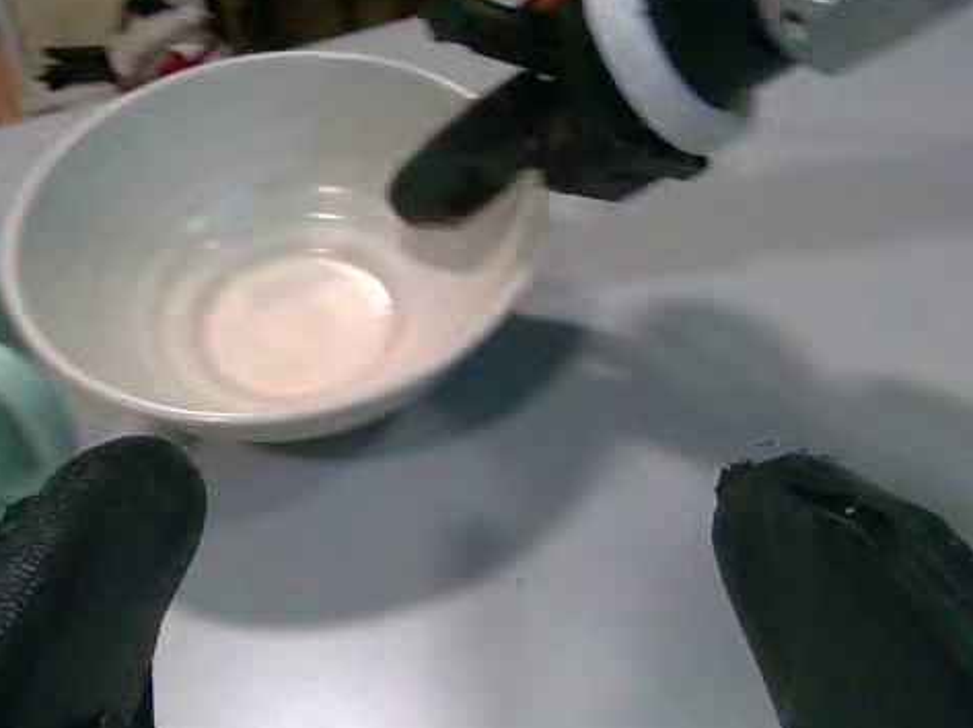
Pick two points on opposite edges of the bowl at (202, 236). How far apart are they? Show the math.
Physical span ≈ 16.7 cm
Endpoints: (8, 216), (530, 271)
Apparent span = √((530 - 8)² + (271 - 216)²) = 525 px
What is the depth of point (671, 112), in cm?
21.1
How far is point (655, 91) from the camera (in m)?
0.21
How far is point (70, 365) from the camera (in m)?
0.24
